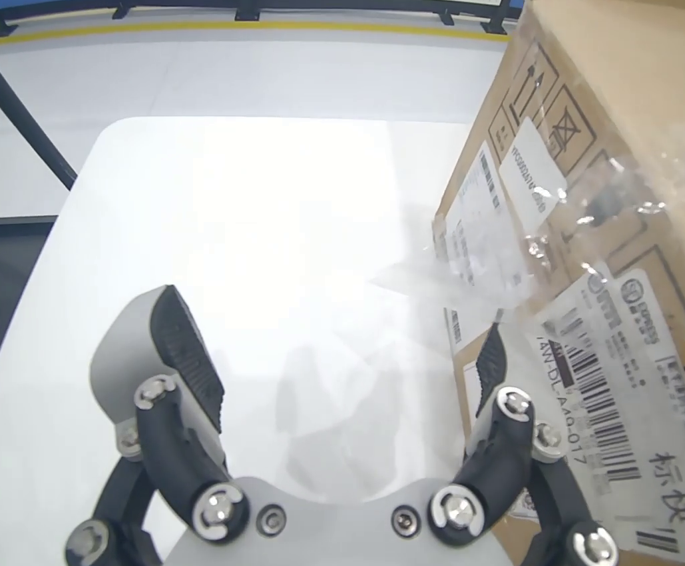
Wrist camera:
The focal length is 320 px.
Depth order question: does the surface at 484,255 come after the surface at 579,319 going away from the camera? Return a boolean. true
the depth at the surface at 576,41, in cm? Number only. 12.0
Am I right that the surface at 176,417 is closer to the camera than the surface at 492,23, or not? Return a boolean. true
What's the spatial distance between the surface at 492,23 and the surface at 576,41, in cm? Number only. 251.0
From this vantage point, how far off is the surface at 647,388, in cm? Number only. 8.2
